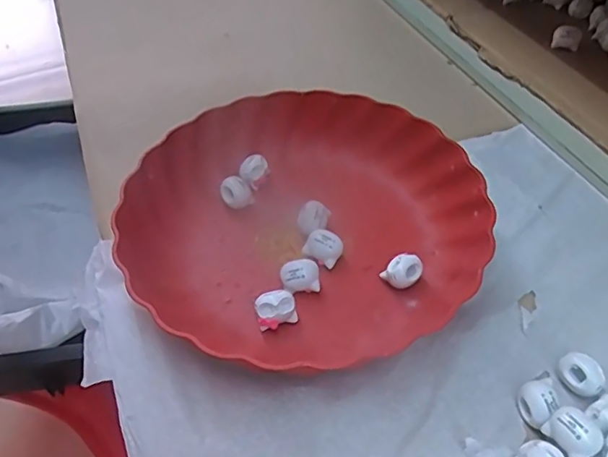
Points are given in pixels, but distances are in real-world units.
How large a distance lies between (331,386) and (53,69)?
2401mm

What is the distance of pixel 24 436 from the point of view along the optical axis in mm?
1216

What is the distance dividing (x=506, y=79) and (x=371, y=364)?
12.95 inches

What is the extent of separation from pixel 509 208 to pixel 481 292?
0.083m

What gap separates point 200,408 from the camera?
301mm

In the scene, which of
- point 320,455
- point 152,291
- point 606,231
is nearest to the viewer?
point 320,455

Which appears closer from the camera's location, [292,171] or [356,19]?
[292,171]

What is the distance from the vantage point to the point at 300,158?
454 millimetres

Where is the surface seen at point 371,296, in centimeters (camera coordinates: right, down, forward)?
(4.6, 4.6, 36.3)

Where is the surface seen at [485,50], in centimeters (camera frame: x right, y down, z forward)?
(18.4, -17.9, 54.3)

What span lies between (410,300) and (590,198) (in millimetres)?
177

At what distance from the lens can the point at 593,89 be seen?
492 millimetres

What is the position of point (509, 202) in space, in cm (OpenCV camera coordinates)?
(15.7, -2.0, 41.1)

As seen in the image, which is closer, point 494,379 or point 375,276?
point 494,379

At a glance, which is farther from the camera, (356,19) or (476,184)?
(356,19)

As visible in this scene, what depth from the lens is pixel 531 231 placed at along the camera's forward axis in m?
0.396

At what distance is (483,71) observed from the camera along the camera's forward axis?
1.734 feet

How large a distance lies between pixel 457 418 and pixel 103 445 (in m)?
0.627

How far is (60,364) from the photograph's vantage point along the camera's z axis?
1.803 ft

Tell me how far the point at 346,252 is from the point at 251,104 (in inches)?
6.04

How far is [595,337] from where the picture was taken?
34.0 centimetres

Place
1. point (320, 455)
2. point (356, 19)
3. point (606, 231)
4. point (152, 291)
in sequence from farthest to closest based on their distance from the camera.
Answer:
point (356, 19)
point (606, 231)
point (152, 291)
point (320, 455)

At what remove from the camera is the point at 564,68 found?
51.8 centimetres
